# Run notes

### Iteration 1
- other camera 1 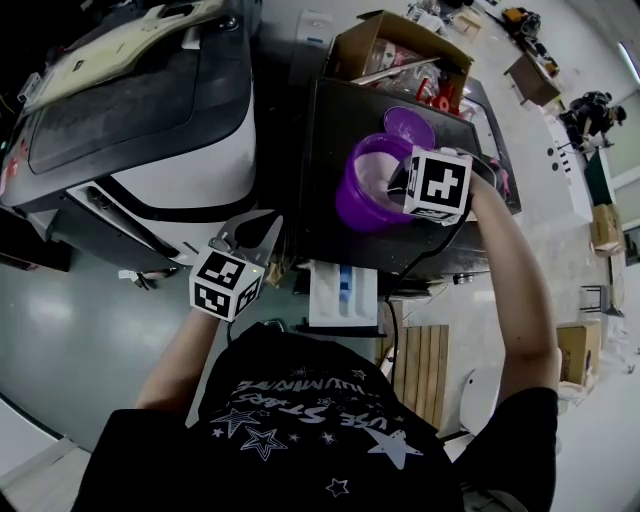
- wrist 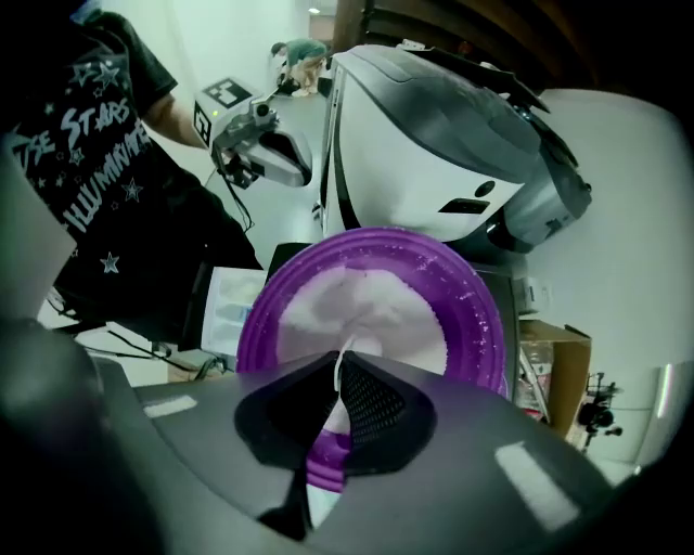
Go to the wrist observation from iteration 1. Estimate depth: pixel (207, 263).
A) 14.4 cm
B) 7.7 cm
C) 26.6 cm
C) 26.6 cm

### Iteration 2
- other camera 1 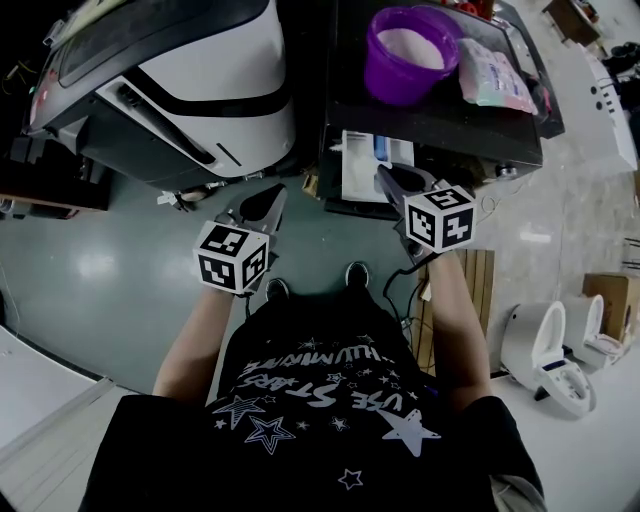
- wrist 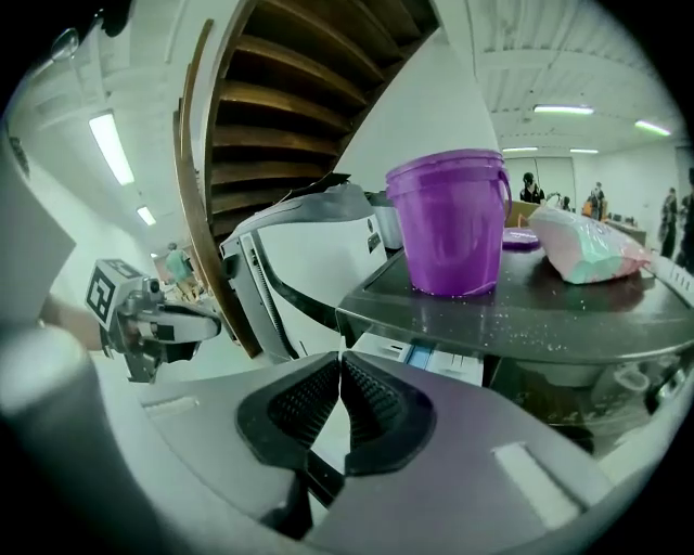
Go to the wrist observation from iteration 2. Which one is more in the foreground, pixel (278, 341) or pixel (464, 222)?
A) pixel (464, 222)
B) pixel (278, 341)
A) pixel (464, 222)
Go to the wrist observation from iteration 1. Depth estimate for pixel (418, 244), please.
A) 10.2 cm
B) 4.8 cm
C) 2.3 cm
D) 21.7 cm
A) 10.2 cm
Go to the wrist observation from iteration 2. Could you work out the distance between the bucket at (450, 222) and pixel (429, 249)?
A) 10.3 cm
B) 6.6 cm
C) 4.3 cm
C) 4.3 cm
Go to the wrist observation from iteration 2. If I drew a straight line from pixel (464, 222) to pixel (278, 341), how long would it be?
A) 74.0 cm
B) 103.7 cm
A) 74.0 cm
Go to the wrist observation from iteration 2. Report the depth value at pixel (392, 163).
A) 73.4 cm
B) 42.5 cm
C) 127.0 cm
C) 127.0 cm
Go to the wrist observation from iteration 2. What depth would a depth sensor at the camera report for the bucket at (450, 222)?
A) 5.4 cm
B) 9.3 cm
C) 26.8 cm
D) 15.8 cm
D) 15.8 cm
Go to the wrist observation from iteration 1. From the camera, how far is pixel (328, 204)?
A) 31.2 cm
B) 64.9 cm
B) 64.9 cm
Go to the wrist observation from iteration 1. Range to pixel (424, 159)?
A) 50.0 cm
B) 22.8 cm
B) 22.8 cm
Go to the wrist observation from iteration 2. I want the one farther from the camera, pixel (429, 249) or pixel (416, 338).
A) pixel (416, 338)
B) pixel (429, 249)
B) pixel (429, 249)
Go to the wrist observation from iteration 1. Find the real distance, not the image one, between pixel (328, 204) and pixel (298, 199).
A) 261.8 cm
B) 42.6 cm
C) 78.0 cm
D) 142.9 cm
C) 78.0 cm
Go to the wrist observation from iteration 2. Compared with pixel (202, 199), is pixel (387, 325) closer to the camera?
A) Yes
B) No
A) Yes
